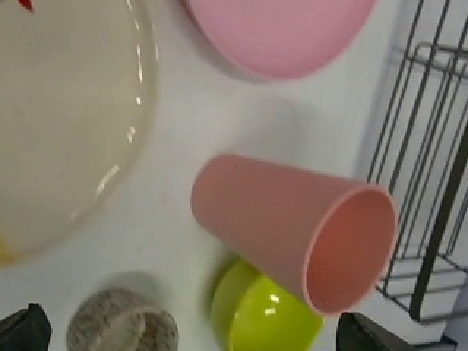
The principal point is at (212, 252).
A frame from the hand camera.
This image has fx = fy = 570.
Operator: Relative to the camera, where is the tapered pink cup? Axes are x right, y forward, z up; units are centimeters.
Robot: (5.7, 32.3, 1.3)
